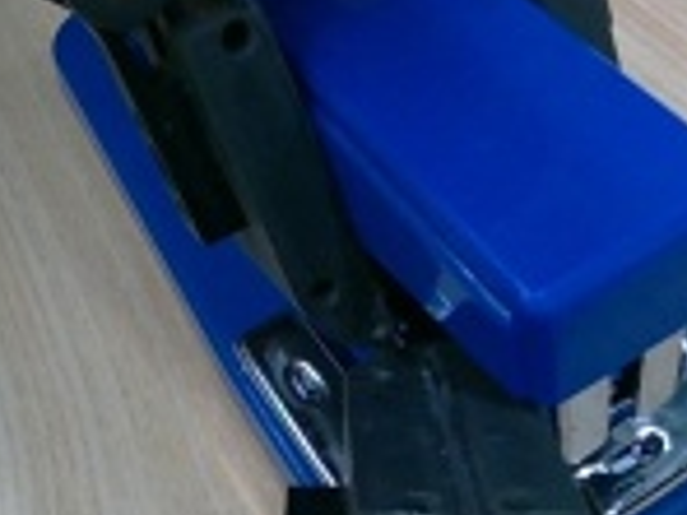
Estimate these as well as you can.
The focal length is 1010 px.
Point (633, 34) sits deeper in the scene than point (359, 127), by 8.1cm.
In this image, the depth of point (684, 178) is roughly 7.9cm.
Point (229, 457) is at a depth of 13.5cm.
For point (20, 95) versus point (642, 271), closer to the camera is point (642, 271).
Looking through the camera, point (62, 192) is about 17.2cm away.
Measured point to point, point (229, 457) and point (633, 34) are 9.8cm apart.
